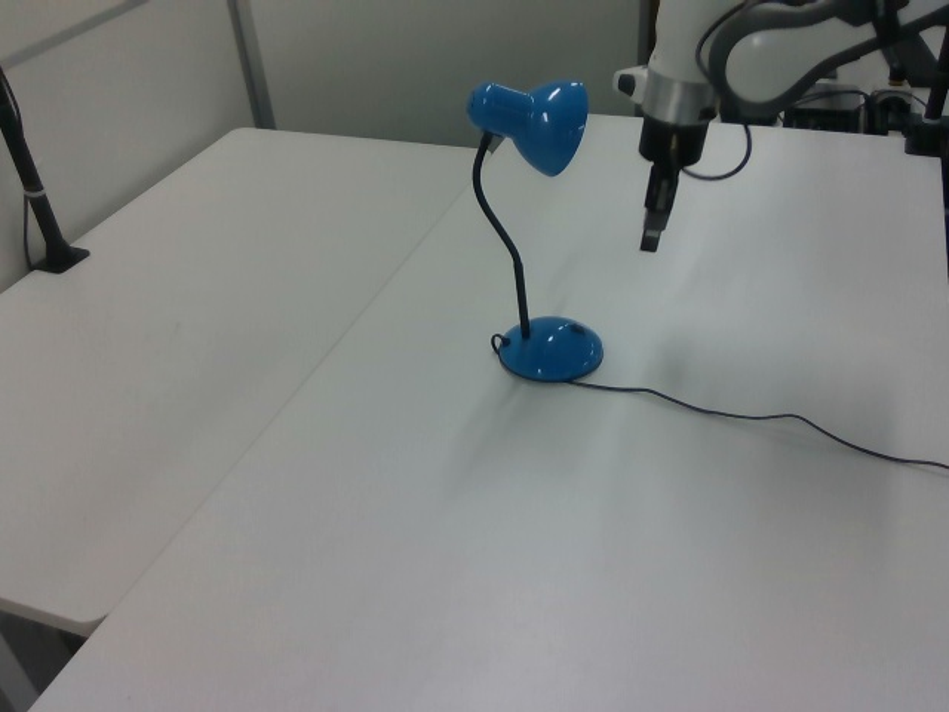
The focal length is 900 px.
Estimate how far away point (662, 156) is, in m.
1.039
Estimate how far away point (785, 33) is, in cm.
84.1
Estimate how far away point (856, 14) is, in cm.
81.7
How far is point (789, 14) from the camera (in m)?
0.845
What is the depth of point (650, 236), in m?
1.125
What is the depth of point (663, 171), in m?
1.048
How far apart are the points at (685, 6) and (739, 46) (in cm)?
10.9
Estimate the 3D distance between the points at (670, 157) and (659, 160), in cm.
1.4
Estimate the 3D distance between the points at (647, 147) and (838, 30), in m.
0.263
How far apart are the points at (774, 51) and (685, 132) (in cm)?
18.2
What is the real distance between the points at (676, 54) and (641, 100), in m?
0.083
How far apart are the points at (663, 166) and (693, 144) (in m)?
0.041
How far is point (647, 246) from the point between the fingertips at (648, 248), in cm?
1.8
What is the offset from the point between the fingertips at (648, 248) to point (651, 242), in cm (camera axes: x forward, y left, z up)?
-2.2, 0.0, 0.5
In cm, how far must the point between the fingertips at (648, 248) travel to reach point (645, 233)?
2.6
